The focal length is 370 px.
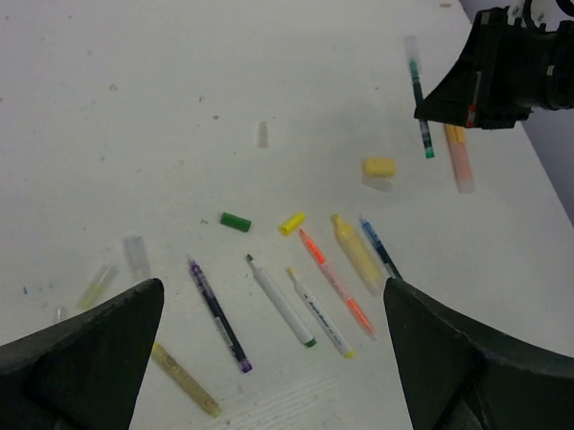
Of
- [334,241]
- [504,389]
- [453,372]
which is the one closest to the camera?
[504,389]

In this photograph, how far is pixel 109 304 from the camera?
0.11 metres

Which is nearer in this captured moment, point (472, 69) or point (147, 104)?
point (472, 69)

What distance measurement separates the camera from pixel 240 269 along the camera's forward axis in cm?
37.8

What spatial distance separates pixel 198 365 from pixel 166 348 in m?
0.03

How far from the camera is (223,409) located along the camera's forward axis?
33.1cm

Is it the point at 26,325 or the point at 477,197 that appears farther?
the point at 477,197

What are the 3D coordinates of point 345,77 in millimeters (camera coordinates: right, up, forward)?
(82, 192, 521)

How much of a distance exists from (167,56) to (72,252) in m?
0.24

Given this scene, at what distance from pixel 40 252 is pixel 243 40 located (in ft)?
1.10

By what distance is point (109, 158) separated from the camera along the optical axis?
1.213ft

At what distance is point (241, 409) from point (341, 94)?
0.40 m

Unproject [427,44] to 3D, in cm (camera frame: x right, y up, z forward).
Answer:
(23.5, 28.4, 61.5)

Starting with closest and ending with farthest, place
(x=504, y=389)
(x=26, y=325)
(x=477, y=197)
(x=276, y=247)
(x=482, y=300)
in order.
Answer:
1. (x=504, y=389)
2. (x=26, y=325)
3. (x=276, y=247)
4. (x=482, y=300)
5. (x=477, y=197)

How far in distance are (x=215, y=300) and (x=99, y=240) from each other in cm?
11.8

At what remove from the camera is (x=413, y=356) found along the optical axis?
0.370ft

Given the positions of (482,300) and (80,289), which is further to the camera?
(482,300)

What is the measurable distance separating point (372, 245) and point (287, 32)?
310 millimetres

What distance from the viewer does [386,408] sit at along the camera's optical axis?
383 millimetres

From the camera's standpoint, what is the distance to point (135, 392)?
0.391ft

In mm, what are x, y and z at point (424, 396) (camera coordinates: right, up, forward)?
(39, -52, 104)

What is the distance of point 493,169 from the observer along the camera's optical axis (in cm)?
57.1

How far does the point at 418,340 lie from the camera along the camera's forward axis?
109mm
